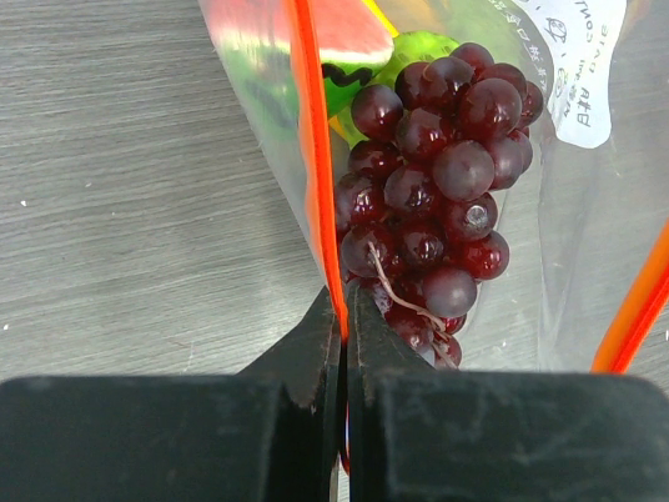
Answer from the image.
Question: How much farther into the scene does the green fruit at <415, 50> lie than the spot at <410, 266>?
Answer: about 1.5 in

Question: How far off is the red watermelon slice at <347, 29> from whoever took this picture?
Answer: about 7.8 in

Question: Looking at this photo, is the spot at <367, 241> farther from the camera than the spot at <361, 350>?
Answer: yes

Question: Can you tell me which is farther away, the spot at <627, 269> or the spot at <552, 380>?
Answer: the spot at <627, 269>

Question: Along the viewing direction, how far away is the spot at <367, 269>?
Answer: about 7.5 in

